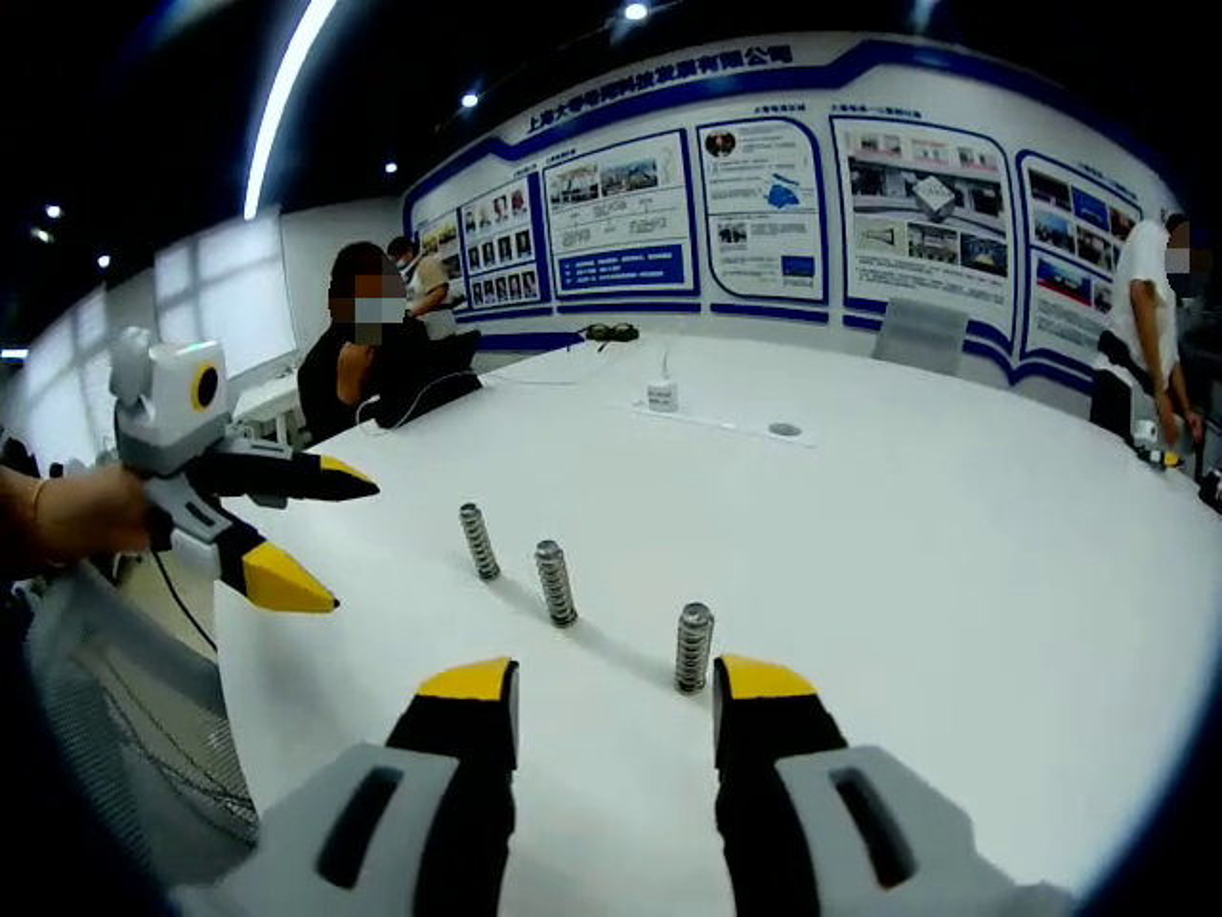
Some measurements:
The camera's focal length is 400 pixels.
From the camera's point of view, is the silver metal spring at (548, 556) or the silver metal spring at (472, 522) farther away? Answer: the silver metal spring at (472, 522)
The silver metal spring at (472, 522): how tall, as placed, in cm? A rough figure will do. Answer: 6 cm
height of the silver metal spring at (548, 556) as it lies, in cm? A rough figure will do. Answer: 6 cm
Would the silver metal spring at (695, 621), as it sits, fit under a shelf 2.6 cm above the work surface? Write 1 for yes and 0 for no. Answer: 0
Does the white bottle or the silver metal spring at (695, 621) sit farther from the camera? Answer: the white bottle
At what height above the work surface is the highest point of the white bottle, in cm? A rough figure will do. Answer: 4 cm
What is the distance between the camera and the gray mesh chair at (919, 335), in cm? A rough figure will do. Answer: 123 cm
